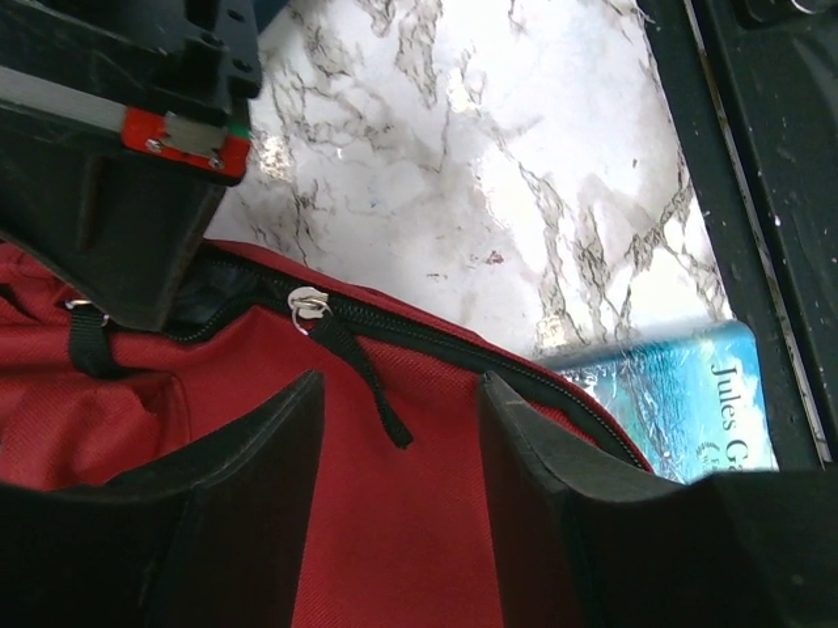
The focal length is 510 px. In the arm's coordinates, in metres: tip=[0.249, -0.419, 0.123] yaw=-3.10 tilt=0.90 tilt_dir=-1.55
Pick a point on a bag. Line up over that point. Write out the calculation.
Bag: at (400, 539)
Spot straight below the gripper: (401, 379)
Offset right in the picture ≈ -0.001 m
Offset up in the picture ≈ -0.061 m
Picture right, in the arm's axes = (cos(yaw), sin(yaw)) = (cos(-3.10), sin(-3.10)) = (-0.999, -0.042)
Picture up, in the arm's axes = (-sin(yaw), cos(yaw)) = (0.042, -0.999)
Move = offset right × picture right + offset up × picture up = -0.001 × (-0.999, -0.042) + (-0.061) × (0.042, -0.999) = (-0.002, 0.061) m
Goal = tip + move = (0.249, -0.419) + (-0.002, 0.061) = (0.247, -0.358) m
Length of the move = √((-0.002)² + 0.061²) = 0.061 m
Lined up before the move (within 0.02 m)? 0.061 ≥ 0.02, so no
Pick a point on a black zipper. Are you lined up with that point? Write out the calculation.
Black zipper: at (371, 321)
Spot straight below the gripper: (401, 379)
Offset right in the picture ≈ -0.009 m
Offset up in the picture ≈ 0.018 m
Picture right, in the arm's axes = (cos(yaw), sin(yaw)) = (cos(-3.10), sin(-3.10)) = (-0.999, -0.042)
Picture up, in the arm's axes = (-sin(yaw), cos(yaw)) = (0.042, -0.999)
Move = offset right × picture right + offset up × picture up = -0.009 × (-0.999, -0.042) + 0.018 × (0.042, -0.999) = (0.010, -0.018) m
Goal = tip + move = (0.249, -0.419) + (0.010, -0.018) = (0.259, -0.437) m
Length of the move = √(0.010² + (-0.018)²) = 0.021 m
Lined up (within 0.02 m)? 0.021 ≥ 0.02, so no
